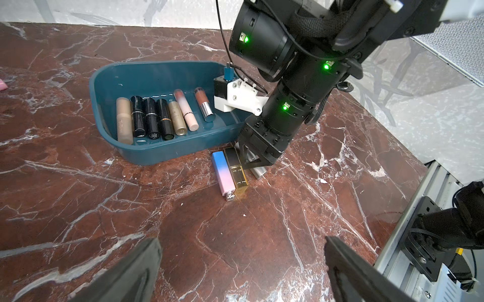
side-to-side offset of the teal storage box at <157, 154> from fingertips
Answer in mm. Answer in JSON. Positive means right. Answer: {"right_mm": -117}
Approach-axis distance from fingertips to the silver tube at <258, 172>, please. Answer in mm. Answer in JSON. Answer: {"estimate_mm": 193}
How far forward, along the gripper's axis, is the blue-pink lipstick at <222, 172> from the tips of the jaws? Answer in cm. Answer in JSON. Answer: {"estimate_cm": 17.1}
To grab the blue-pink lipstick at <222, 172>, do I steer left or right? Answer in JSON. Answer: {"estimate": "left"}
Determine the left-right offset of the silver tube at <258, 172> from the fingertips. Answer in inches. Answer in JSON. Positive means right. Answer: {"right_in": 1.3}
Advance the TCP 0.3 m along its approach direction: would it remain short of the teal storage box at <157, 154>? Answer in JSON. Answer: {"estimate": false}
